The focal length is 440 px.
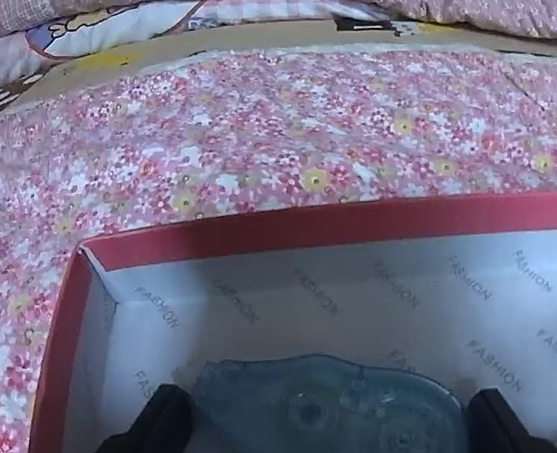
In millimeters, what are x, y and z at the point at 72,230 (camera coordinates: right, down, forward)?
(-101, 0, 198)

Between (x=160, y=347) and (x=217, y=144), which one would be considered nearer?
(x=160, y=347)

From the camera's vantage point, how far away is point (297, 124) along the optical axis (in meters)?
0.27

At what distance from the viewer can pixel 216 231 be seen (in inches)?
5.09

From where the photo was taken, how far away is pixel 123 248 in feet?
0.43

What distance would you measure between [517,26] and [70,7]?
0.59 meters

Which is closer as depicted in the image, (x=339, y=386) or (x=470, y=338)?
(x=339, y=386)

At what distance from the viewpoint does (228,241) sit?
0.13 metres

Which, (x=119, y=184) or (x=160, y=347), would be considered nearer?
(x=160, y=347)

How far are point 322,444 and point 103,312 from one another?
84 millimetres

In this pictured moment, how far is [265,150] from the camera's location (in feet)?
0.74

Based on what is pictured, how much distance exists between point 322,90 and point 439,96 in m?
0.09

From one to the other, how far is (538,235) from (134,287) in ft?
0.47

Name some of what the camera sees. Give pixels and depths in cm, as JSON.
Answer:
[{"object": "blue translucent tape dispenser", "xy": [337, 431], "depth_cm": 9.7}, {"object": "red-rimmed cardboard box", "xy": [417, 217], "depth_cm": 13.2}]

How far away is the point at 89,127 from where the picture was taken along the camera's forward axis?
0.954 feet

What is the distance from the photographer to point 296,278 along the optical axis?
0.14 metres

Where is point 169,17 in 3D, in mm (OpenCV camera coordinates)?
(-152, -284, 535)

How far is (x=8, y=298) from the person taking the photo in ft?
0.54
